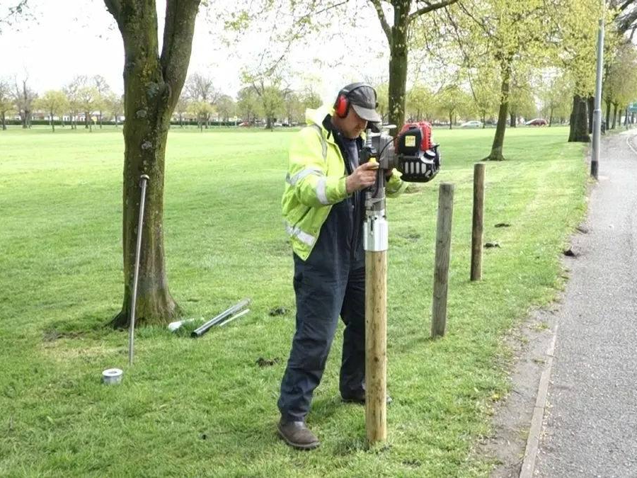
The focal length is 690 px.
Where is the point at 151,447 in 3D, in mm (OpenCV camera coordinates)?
(-882, 1104, 3722)

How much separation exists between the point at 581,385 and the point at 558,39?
1595 centimetres

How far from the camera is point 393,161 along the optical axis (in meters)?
3.51

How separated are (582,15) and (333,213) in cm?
1466

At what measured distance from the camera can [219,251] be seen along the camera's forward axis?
392 inches

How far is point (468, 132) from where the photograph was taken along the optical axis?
74796mm

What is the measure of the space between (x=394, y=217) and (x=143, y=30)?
7.74 meters

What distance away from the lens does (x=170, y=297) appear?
246 inches

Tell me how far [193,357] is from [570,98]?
41.1 metres

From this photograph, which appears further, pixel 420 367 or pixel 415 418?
pixel 420 367

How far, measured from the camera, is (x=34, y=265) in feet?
30.6

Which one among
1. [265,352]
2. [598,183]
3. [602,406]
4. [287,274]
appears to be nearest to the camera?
[602,406]

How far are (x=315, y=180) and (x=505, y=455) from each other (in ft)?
5.67

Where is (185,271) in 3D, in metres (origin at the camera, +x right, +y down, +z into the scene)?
(-1.61, 0.40, 8.53)

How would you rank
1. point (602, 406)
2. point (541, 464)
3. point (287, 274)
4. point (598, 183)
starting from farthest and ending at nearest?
1. point (598, 183)
2. point (287, 274)
3. point (602, 406)
4. point (541, 464)

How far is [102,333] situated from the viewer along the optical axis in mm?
5902

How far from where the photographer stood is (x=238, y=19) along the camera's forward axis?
14343 millimetres

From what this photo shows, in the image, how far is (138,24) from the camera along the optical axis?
18.3 feet

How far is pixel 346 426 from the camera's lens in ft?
12.8

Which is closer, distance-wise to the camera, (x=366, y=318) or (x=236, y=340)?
(x=366, y=318)

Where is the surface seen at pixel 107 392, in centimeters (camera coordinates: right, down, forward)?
(-135, 98, 451)

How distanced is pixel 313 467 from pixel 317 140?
1618 millimetres

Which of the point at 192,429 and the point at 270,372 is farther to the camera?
the point at 270,372
